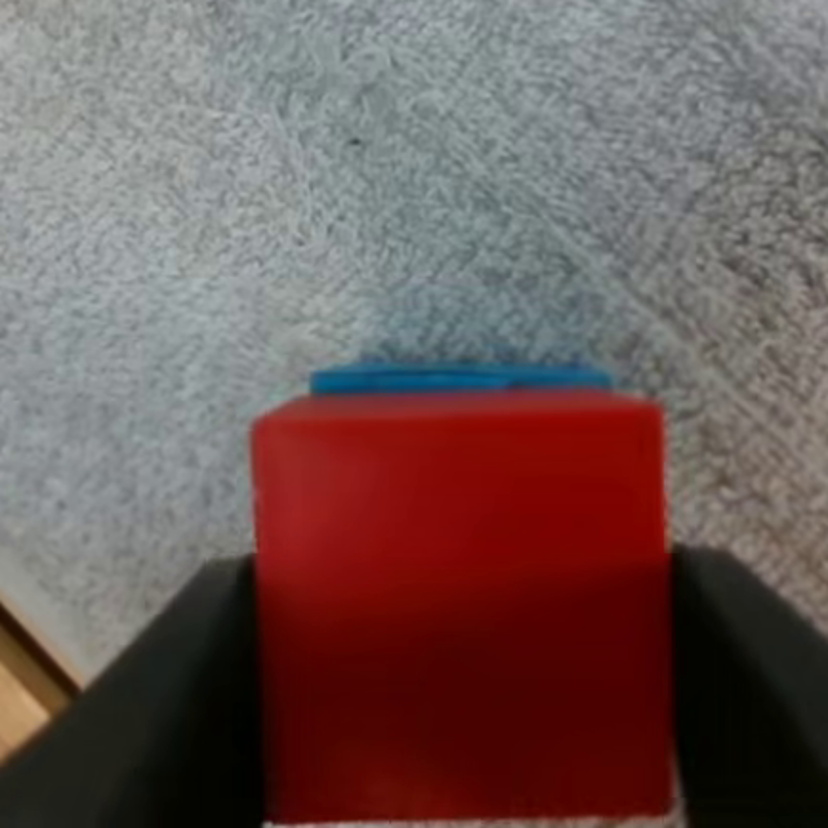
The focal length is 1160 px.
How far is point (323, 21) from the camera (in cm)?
19.0
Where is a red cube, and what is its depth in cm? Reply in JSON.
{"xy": [462, 561], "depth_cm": 11.5}
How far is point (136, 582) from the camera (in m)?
0.203
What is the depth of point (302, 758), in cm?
11.6
